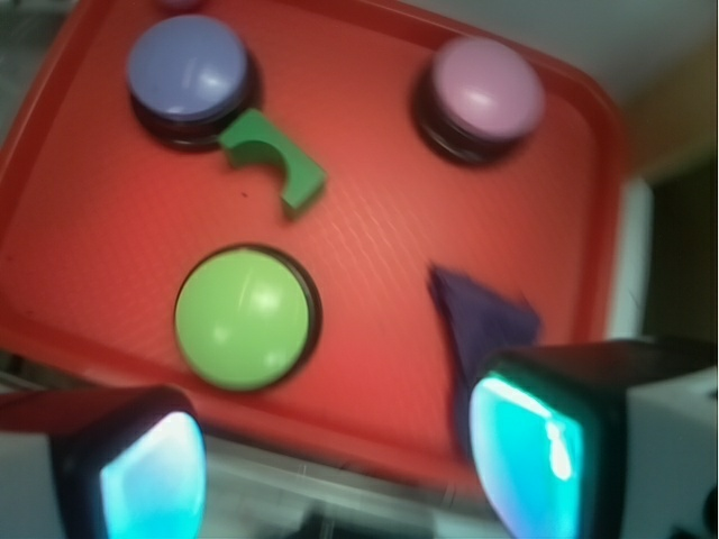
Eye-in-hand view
Query: Report the depth value at the point at (305, 206). Report lengths in m.
Result: around 0.224 m
Query: Report the depth value at the point at (214, 353). Report lengths in m.
Result: around 0.183 m
Query: Report the depth value at the point at (565, 35). Report lengths in m.
Result: around 0.247 m
